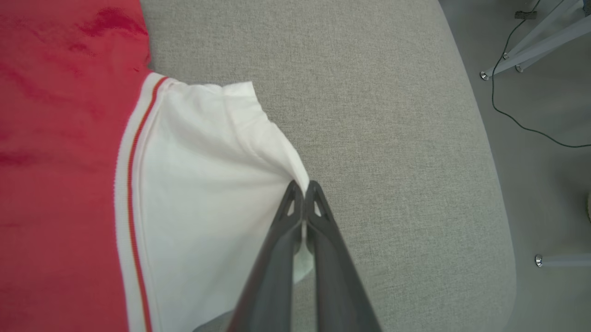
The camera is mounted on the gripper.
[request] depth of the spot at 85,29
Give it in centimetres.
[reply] 14cm
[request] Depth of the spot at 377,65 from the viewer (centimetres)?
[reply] 21cm
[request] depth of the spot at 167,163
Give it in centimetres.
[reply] 14cm
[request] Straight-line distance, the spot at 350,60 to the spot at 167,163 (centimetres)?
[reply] 17cm
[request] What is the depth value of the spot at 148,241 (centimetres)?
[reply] 13cm
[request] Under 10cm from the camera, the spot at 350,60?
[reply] No
